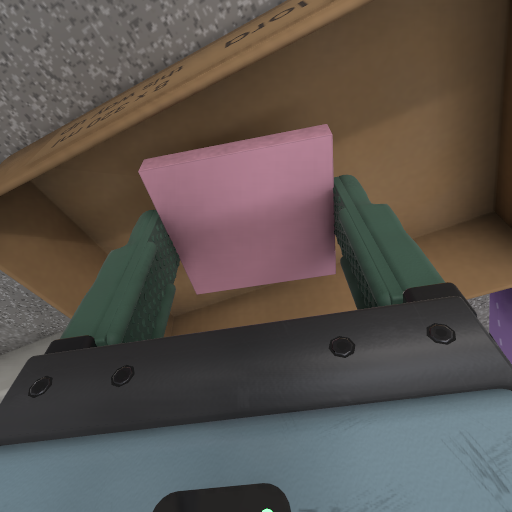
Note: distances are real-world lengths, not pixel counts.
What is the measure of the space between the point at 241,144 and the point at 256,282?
0.074 meters

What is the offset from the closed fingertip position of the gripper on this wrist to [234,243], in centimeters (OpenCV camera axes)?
(-0.8, 1.1, 0.1)

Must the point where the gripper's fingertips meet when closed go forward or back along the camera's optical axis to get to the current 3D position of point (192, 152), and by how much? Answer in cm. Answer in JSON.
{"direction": "back", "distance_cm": 2.2}

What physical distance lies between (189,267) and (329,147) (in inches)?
3.44

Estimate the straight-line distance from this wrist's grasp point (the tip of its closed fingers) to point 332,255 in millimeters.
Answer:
45

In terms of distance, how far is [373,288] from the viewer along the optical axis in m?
0.087

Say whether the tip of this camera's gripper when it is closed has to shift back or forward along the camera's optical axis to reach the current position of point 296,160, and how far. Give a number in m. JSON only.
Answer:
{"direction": "back", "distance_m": 0.026}

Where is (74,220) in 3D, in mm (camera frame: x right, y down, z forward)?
(-142, -28, 254)

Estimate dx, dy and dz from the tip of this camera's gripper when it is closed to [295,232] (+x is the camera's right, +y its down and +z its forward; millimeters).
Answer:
(21, 6, -2)

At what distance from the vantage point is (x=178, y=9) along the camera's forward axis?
17.1cm

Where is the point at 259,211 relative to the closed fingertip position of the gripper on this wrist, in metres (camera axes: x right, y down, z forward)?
(0.004, -0.002, -0.011)

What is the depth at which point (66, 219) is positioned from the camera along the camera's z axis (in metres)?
0.248

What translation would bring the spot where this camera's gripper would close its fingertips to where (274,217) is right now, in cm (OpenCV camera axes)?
(1.1, 0.0, -0.8)

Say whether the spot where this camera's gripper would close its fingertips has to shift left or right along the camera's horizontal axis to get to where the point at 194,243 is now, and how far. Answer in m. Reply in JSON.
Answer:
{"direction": "left", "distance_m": 0.026}

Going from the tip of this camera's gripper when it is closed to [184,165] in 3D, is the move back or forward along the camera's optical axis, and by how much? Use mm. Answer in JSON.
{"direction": "back", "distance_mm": 26}

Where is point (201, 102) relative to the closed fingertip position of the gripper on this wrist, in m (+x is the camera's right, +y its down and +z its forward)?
(-0.031, -0.077, 0.046)

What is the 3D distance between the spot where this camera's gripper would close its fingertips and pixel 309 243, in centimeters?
3.1

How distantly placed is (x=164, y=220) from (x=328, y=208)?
72 millimetres

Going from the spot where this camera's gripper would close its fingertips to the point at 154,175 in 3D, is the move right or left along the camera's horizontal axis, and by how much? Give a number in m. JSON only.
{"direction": "left", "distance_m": 0.038}

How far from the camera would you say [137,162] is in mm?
223
